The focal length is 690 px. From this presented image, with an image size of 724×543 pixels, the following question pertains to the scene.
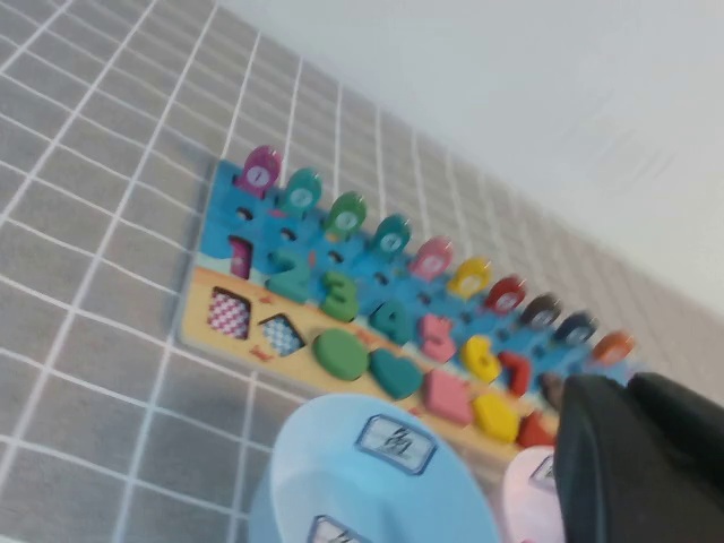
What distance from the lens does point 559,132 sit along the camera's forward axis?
0.769 metres

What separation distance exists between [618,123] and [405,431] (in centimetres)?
55.1

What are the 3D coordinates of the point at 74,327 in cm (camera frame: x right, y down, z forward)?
(-13.5, 2.3, 32.4)

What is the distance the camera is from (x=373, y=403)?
1.100 feet

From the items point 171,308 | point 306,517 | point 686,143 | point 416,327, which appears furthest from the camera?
point 686,143

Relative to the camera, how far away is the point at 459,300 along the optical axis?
54.0 cm

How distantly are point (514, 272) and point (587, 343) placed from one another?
0.092 metres

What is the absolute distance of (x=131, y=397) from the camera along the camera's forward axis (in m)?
0.315

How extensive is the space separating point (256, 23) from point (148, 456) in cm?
52.1

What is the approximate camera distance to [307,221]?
1.613 ft

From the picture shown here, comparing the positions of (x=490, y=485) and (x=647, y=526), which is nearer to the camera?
(x=647, y=526)

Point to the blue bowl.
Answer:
(363,485)

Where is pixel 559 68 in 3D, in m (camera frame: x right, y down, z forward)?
(0.205, -0.220, 0.723)

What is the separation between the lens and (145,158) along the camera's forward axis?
1.451ft

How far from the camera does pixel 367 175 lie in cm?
61.3

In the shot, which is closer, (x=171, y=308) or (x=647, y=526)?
(x=647, y=526)

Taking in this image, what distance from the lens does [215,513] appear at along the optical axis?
30.0 cm

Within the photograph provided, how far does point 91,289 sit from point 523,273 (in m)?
0.428
